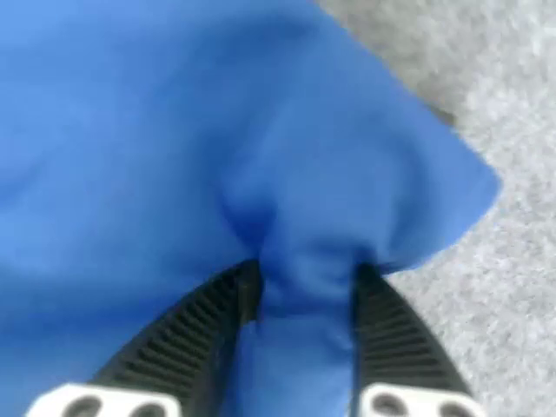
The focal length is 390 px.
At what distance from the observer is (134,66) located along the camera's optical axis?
0.394 feet

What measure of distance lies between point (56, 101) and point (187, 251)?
6.1cm

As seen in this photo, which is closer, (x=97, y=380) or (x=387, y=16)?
(x=97, y=380)

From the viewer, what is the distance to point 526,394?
6.65 inches

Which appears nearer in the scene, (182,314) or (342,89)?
(182,314)

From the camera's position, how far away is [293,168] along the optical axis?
0.13 meters

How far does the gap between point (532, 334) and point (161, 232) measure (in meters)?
0.15

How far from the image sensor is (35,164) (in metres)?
0.12

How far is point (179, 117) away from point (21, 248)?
0.07 metres

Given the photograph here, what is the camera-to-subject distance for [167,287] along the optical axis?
0.434ft

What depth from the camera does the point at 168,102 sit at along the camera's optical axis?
124 mm

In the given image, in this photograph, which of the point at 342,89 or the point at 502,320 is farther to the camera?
the point at 502,320

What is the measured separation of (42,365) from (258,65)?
121 millimetres

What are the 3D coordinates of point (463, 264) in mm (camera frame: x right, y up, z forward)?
(69, -22, 154)

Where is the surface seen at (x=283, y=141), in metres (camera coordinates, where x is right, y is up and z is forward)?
(-0.001, 0.022, 0.126)

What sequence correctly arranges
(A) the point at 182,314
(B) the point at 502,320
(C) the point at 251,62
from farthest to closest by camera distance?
(B) the point at 502,320
(C) the point at 251,62
(A) the point at 182,314

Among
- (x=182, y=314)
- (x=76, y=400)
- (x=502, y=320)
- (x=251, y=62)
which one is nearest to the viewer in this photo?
(x=76, y=400)

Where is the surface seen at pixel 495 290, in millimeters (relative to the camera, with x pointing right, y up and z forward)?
(84, -33, 158)

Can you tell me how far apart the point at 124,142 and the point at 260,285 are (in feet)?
0.20

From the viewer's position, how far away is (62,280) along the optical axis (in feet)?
0.42

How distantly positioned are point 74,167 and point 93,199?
0.45 inches

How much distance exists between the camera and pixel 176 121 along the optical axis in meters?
0.12

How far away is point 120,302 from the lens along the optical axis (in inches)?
5.16
